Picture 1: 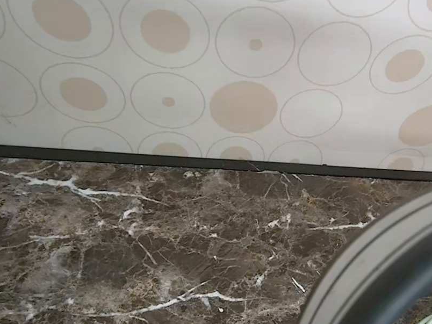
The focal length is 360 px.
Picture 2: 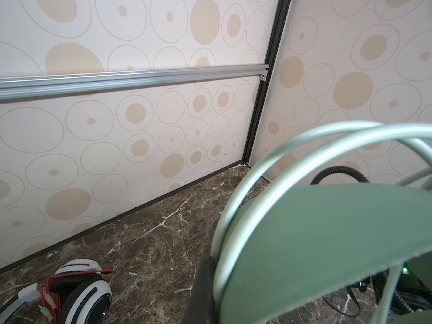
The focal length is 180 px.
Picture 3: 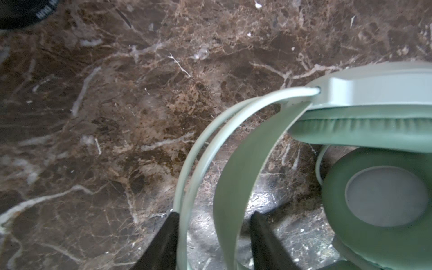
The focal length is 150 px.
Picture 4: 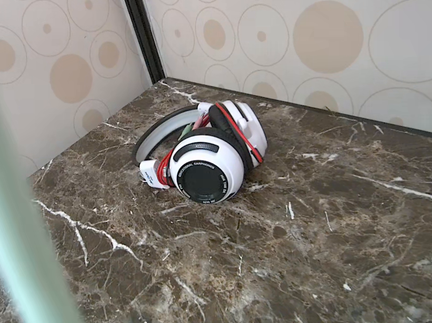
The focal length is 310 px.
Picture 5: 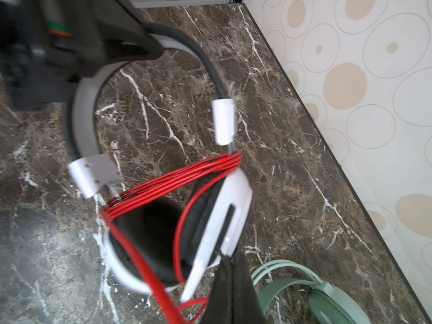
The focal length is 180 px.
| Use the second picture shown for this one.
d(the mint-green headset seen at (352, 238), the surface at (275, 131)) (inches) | 32.3 |
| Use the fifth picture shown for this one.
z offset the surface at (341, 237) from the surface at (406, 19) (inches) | 4.6 |
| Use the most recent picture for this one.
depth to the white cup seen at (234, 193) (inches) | 6.0 |
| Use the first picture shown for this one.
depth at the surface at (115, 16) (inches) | 18.3 |
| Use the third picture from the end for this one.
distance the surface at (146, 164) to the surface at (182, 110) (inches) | 2.2 |
